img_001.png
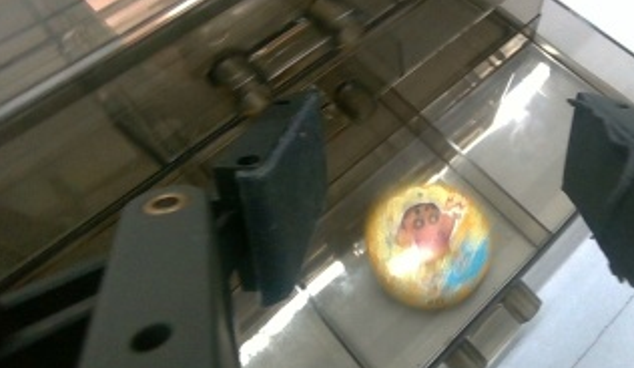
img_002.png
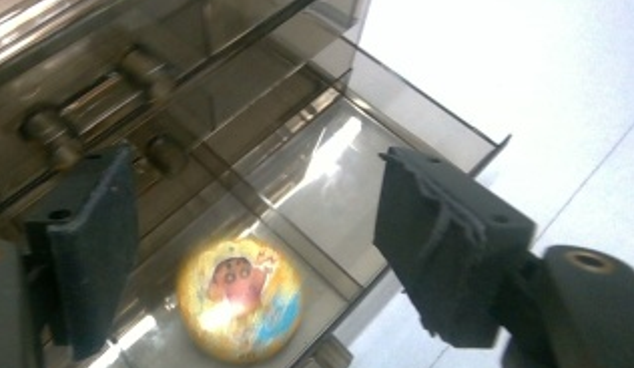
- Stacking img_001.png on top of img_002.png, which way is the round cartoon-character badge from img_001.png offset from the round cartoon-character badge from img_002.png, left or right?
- Right
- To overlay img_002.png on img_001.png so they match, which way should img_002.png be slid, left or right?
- Right
